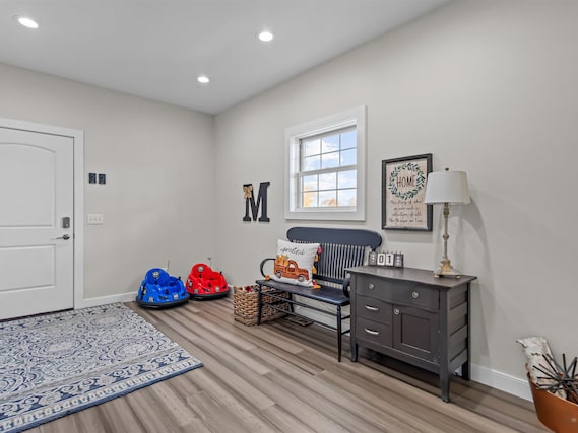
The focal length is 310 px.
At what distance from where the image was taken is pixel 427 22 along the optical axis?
261 centimetres

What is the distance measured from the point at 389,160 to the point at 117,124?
11.6ft

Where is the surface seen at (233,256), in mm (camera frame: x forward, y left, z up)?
(4704, 844, -596)

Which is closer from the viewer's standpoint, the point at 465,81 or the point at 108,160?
the point at 465,81

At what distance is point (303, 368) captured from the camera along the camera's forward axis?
2444 mm

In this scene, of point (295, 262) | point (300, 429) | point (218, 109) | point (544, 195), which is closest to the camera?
point (300, 429)

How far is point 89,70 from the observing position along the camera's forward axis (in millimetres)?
3535

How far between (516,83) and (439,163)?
0.69 m

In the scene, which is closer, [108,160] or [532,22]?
[532,22]

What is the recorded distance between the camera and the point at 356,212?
3102 millimetres

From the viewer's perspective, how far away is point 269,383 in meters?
2.21

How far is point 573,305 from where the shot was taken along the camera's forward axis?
1.96 m

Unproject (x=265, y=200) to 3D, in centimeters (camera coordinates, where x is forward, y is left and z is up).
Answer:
(414, 31, 21)

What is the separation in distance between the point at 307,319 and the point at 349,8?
2.98 metres

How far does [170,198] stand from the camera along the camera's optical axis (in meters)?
4.64

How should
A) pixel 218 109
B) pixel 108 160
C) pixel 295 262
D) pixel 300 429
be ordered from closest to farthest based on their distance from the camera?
pixel 300 429 → pixel 295 262 → pixel 108 160 → pixel 218 109

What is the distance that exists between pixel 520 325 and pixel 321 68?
291cm

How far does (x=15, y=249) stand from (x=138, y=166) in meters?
1.71

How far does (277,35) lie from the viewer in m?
2.89

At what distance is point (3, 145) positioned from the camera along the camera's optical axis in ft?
10.9

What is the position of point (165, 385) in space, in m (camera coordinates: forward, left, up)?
(2.15, 0.86, -1.18)

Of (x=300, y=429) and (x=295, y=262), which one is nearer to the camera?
(x=300, y=429)

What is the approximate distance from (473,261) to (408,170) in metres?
0.86
